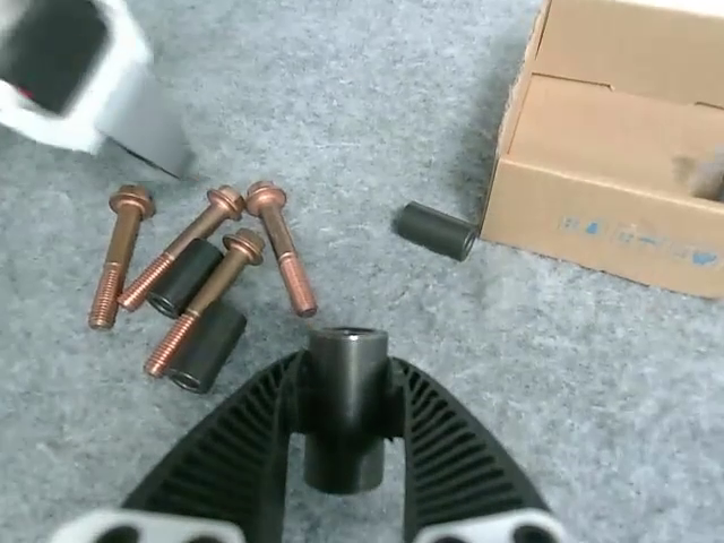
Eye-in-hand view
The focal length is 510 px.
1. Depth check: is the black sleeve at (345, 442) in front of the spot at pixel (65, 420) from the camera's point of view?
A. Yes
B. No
A. Yes
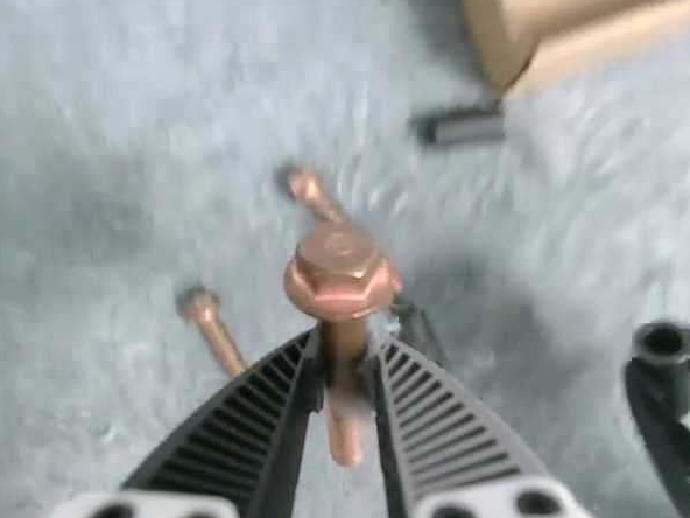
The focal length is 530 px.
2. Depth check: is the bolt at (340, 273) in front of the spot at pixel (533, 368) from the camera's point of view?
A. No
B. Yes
B. Yes
